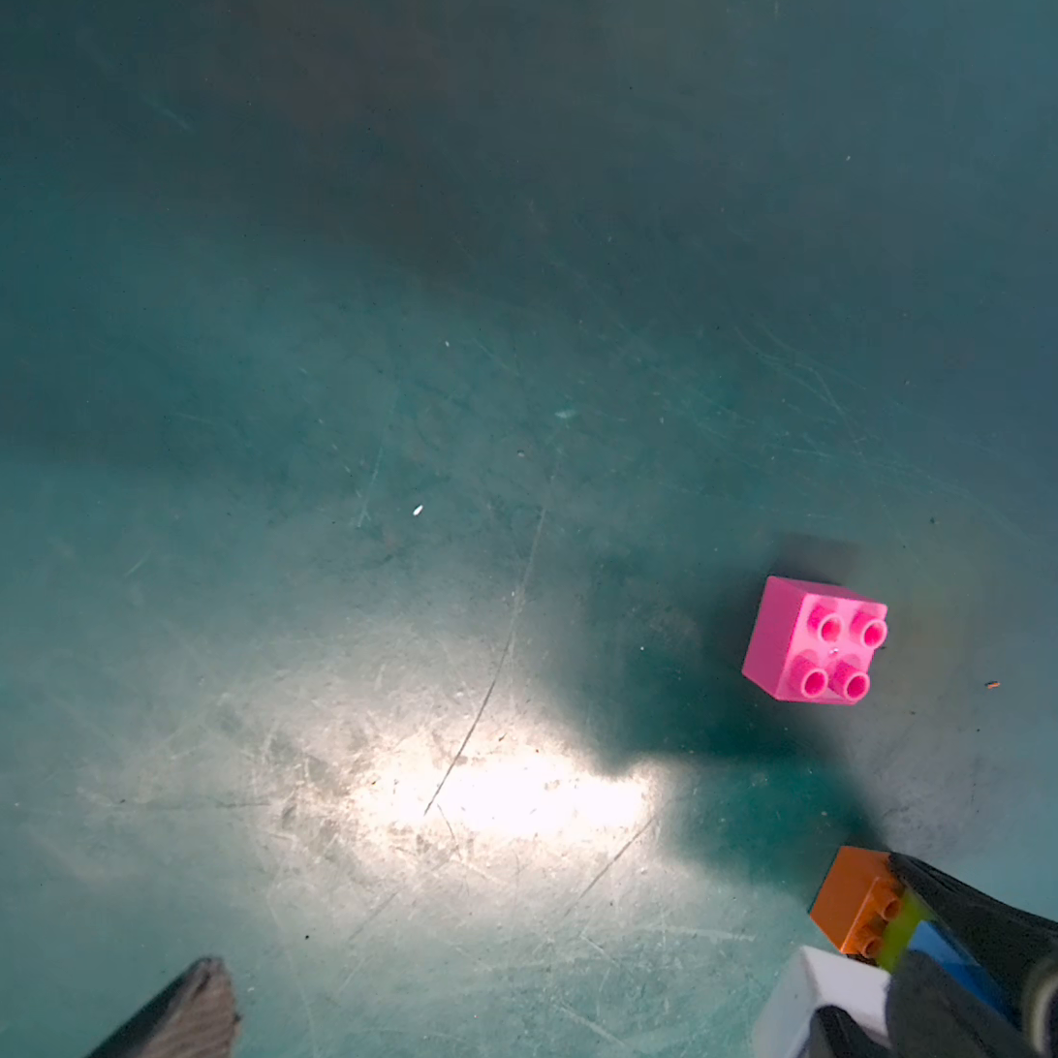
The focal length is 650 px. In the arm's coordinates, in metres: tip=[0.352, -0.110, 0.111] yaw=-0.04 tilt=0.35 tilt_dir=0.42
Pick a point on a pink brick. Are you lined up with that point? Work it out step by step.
Pink brick: at (820, 630)
Where the gripper would land: (458, 652)
Error right in the picture ≈ 0.104 m
Error up in the picture ≈ 0.000 m
Picture right, in the arm's axes = (cos(yaw), sin(yaw)) = (cos(-0.04), sin(-0.04)) = (0.999, -0.040)
Picture up, in the arm's axes = (-sin(yaw), cos(yaw)) = (0.040, 0.999)
Move = error right * picture right + error up * picture up = 0.104 * (0.999, -0.040) + 0.000 * (0.040, 0.999) = (0.104, -0.004) m
New position = tip + move = (0.352, -0.110) + (0.104, -0.004) = (0.456, -0.114) m
Distance to move = sqrt(0.104^2 + (-0.004)^2) = 0.104 m
Lined up (within 0.02 m)? 0.104 >= 0.02, so no
